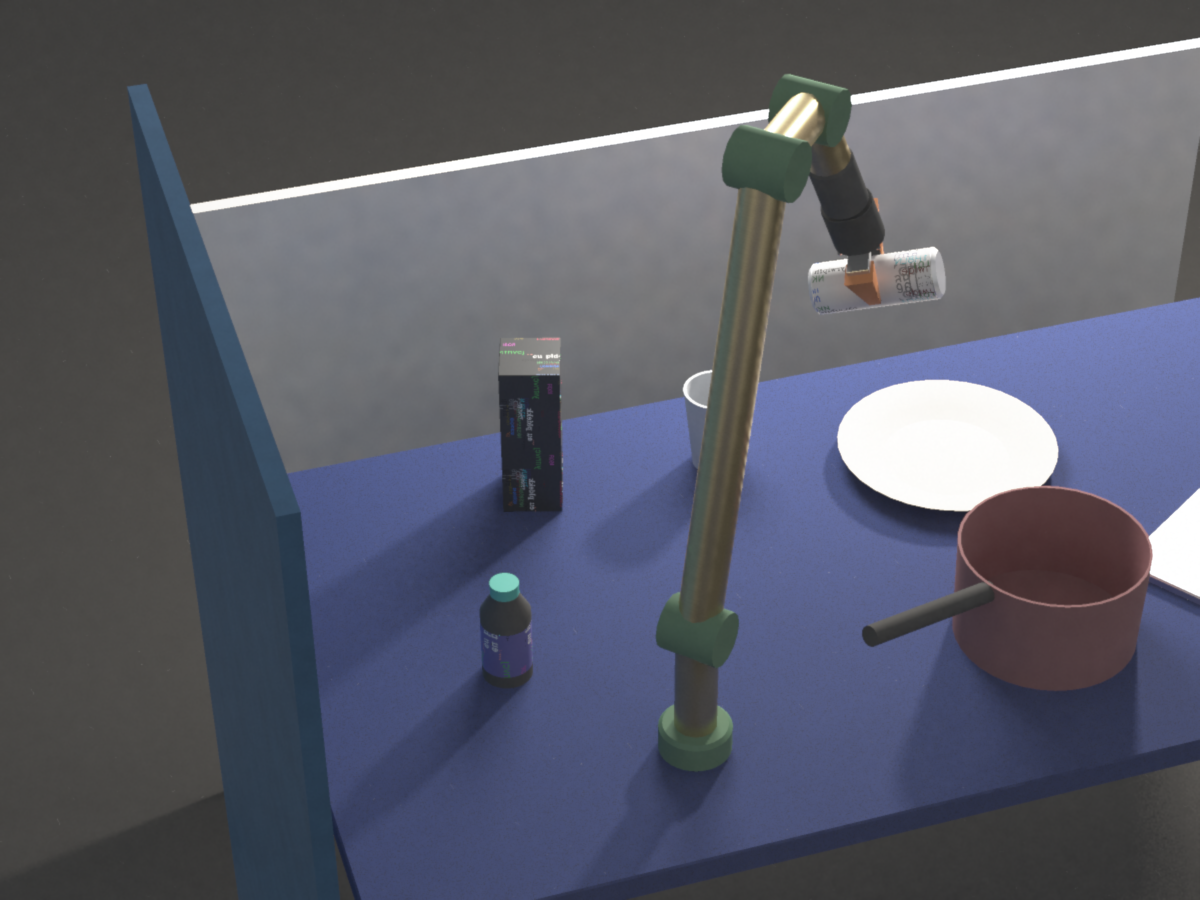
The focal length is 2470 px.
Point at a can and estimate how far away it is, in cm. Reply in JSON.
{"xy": [892, 280], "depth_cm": 251.4}
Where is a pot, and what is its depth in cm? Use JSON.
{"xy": [1046, 567], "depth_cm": 269.0}
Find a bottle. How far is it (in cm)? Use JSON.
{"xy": [506, 634], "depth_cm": 250.8}
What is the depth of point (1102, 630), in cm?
250.2
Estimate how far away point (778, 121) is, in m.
2.240
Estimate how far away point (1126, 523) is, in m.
2.598
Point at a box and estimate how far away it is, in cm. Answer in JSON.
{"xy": [531, 424], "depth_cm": 271.6}
